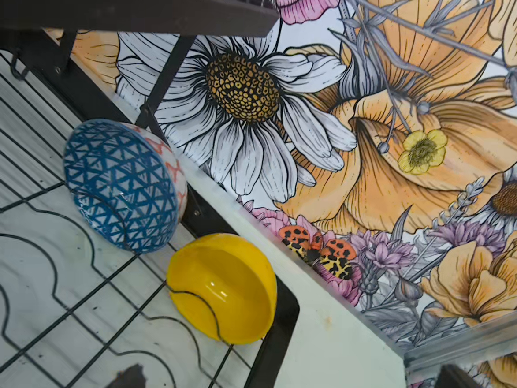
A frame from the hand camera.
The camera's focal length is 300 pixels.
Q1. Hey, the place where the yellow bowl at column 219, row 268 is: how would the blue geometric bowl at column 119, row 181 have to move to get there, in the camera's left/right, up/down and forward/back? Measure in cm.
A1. Right 9.1 centimetres, down 8.1 centimetres, forward 2.0 centimetres.

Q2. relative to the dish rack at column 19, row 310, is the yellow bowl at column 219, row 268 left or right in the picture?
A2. Right.

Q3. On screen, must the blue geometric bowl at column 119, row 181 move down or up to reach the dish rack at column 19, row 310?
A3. Down.

